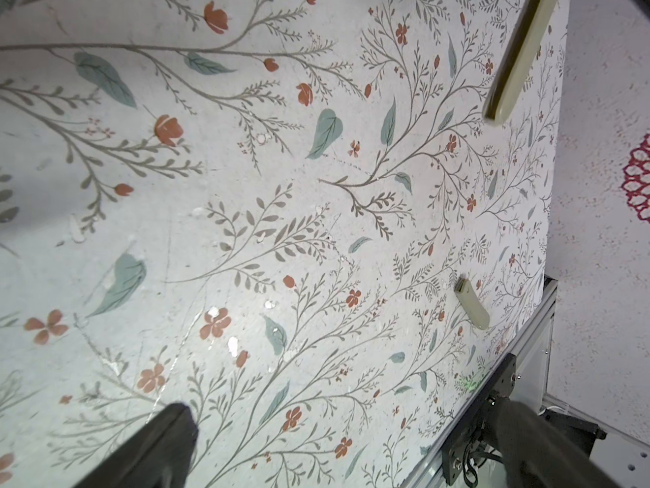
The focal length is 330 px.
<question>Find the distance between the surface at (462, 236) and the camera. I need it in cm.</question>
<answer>~34.3 cm</answer>
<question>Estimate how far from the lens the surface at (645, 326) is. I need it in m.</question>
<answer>~0.545 m</answer>
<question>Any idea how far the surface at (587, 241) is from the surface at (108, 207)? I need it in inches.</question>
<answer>~27.9 in</answer>
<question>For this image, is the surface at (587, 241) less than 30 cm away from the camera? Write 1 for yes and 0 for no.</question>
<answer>0</answer>
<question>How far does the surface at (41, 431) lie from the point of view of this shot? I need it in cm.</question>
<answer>~14.8 cm</answer>
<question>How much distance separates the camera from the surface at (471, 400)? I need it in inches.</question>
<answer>~17.4 in</answer>
